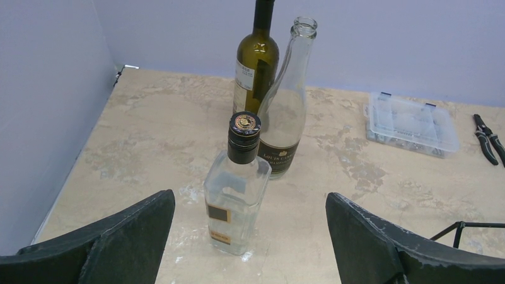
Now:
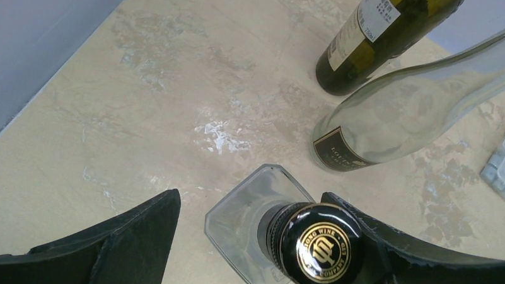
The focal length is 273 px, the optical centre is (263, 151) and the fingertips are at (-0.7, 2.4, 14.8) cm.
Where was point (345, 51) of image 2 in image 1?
[242, 103]
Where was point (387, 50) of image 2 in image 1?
[262, 93]
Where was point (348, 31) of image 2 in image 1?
[237, 92]
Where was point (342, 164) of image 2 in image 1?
[276, 163]
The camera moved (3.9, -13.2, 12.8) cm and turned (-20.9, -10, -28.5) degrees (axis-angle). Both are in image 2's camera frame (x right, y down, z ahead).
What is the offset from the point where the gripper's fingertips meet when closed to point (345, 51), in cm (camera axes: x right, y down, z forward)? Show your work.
In image 1: (242, 103)
Lens distortion: small
Without the rotation = (242, 103) rotated by (20.9, 10, 28.5) degrees = (346, -1)
Disparity in y = -1 - 51 = -52 px
Pixels from centre = -1 - 151 = -152 px
Depth = (focal length · move down - pixels from centre · move ahead) / disparity = (273 · (-13.2) - (-152) · 12.8) / (-52) = (-3603.6 - (-1945.6)) / (-52) = -1658 / (-52) = 31.9 cm
Right of the camera ≈ 9.8 cm
Down from the camera ≈ -11.9 cm
Offset = (right, down, depth) - fingertips = (9.8, -11.9, 31.9) - (-0.7, 2.4, 14.8) = (10.5, -14.3, 17.1) cm
Is that point where the fingertips would close? no
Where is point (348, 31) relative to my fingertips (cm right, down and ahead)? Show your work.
In image 1: (237, 92)
Lens distortion: small
Without the rotation = (237, 92) rotated by (20.9, 10, 28.5) degrees = (347, -17)
Disparity in y = -17 - 31 = -48 px
Pixels from centre = -17 - 151 = -168 px
Depth = (focal length · move down - pixels from centre · move ahead) / disparity = (273 · (-13.2) - (-168) · 12.8) / (-48) = (-3603.6 - (-2150.4)) / (-48) = -1453.2 / (-48) = 30.3 cm
Right of the camera ≈ 9.6 cm
Down from the camera ≈ -13.4 cm
Offset = (right, down, depth) - fingertips = (9.6, -13.4, 30.3) - (-0.7, 2.4, 14.8) = (10.3, -15.8, 15.5) cm
Is that point where the fingertips would close? no
